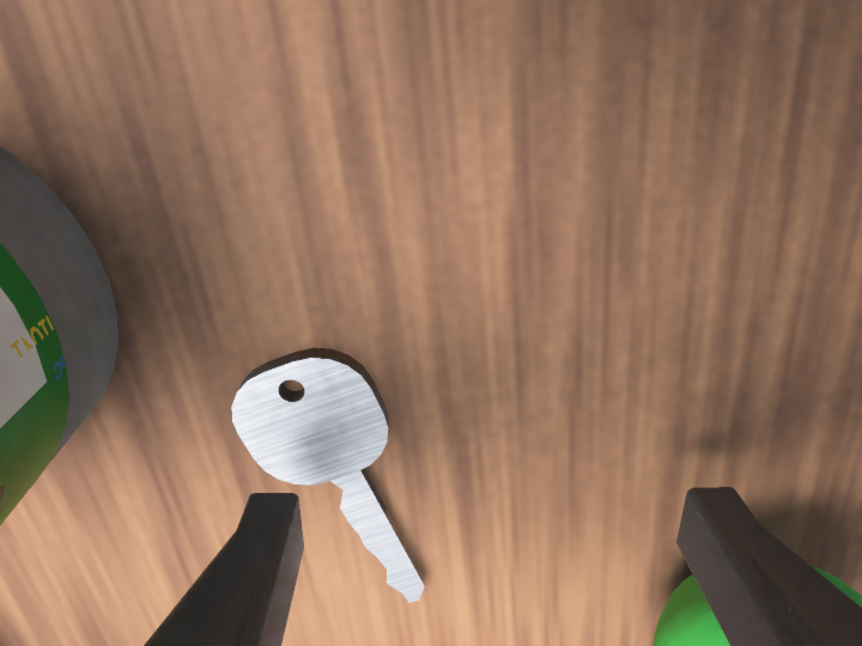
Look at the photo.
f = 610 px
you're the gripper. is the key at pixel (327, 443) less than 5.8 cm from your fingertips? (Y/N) Y
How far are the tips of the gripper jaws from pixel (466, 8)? 6.8 cm
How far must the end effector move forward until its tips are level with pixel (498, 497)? 1.6 cm
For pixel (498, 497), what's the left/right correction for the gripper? right 0.3 cm
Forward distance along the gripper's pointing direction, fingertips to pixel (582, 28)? 1.4 cm
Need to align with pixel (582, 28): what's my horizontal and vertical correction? right 1.0 cm, then up 6.5 cm
